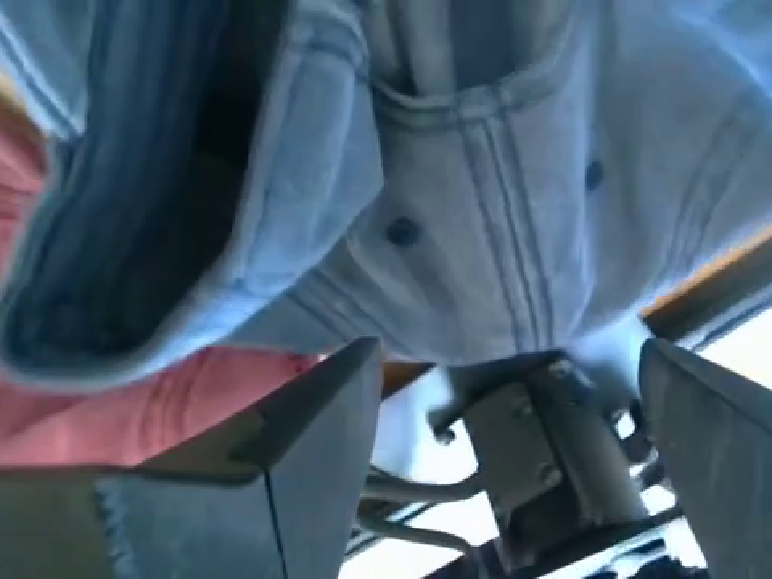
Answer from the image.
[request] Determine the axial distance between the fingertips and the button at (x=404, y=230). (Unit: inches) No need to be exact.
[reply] 2 inches
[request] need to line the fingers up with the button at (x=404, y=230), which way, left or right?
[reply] left
